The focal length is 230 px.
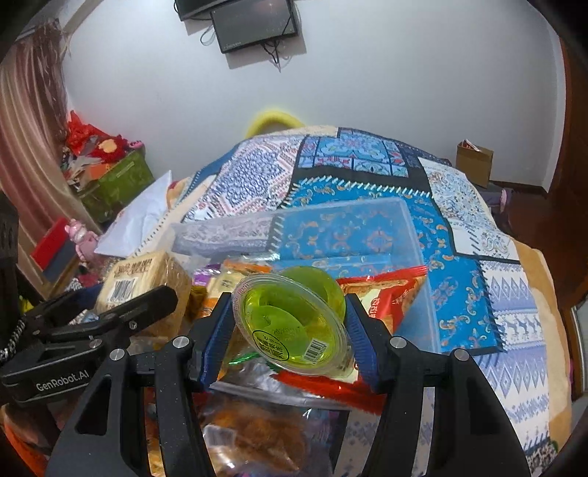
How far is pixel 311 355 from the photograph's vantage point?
100mm

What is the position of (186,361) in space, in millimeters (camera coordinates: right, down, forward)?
(-36, 42, 67)

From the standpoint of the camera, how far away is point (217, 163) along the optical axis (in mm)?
493

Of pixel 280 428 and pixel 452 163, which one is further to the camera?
pixel 452 163

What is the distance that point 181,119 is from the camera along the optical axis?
114.5 cm

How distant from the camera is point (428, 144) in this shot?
3.374 ft

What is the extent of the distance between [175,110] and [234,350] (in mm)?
1461

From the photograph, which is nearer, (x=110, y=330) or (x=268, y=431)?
(x=110, y=330)

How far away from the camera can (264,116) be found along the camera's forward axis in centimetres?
108.9

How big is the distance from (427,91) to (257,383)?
53.06 inches

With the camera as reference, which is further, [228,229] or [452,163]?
[452,163]

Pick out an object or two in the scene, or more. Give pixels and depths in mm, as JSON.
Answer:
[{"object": "green jelly cup", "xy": [294, 319], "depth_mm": 102}]

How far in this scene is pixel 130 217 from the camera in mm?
754

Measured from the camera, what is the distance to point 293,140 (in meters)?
0.422

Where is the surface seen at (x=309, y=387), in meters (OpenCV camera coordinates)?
(0.012, 0.079, 0.107)

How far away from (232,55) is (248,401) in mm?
1332

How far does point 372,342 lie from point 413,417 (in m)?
0.036

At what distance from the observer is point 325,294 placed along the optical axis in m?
0.107
